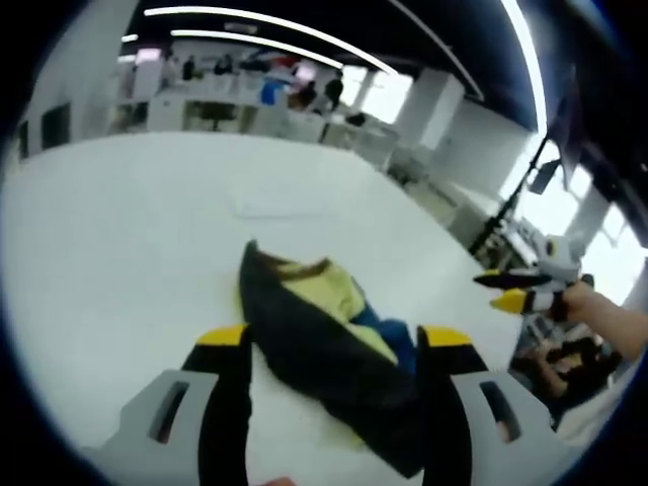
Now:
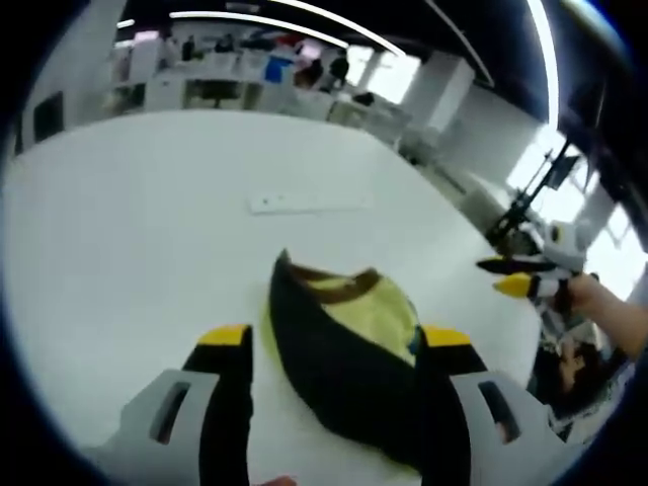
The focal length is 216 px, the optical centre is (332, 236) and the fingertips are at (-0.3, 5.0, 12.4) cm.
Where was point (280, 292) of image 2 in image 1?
[250, 275]
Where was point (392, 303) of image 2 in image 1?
[341, 284]
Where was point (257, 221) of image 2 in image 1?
[240, 222]
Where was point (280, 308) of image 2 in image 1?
[250, 290]
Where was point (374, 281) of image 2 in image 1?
[327, 267]
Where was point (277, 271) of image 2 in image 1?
[246, 259]
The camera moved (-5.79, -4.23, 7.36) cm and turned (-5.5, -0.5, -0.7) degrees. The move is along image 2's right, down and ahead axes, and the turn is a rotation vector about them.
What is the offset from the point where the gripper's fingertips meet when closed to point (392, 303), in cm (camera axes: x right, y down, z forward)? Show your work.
Match in image 1: (341, 284)
Lens distortion: small
Without the rotation = (341, 284) rotated by (5.5, 0.5, 0.7) degrees = (342, 263)
Shift in x = 342 - 392 = -50 px
Pixels from centre = 342 - 332 = 10 px
Depth = (focal length · move right - pixels from centre · move ahead) / shift = (216 · (-5.79) - 10 · 7.36) / (-50) = (-1250.64 - 73.6) / (-50) = -1324.24 / (-50) = 26.5 cm
Right of the camera ≈ 7.8 cm
Down from the camera ≈ 8.7 cm
Offset = (right, down, depth) - fingertips = (7.8, 8.7, 26.5) - (-0.3, 5.0, 12.4) = (8.1, 3.7, 14.1) cm
Would the fingertips close on that exact spot? no
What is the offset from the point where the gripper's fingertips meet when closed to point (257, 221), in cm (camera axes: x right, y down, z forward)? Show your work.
Match in image 1: (240, 222)
Lens distortion: small
Without the rotation = (240, 222) rotated by (5.5, 0.5, 0.7) degrees = (242, 200)
Shift in y = 200 - 221 = -21 px
Pixels from centre = 200 - 236 = -36 px
Depth = (focal length · move down - pixels from centre · move ahead) / shift = (216 · (-4.23) - (-36) · 7.36) / (-21) = (-913.68 - (-264.96)) / (-21) = -648.72 / (-21) = 30.9 cm
Right of the camera ≈ -11.2 cm
Down from the camera ≈ -2.3 cm
Offset = (right, down, depth) - fingertips = (-11.2, -2.3, 30.9) - (-0.3, 5.0, 12.4) = (-10.9, -7.3, 18.5) cm
Would the fingertips close on that exact spot? no
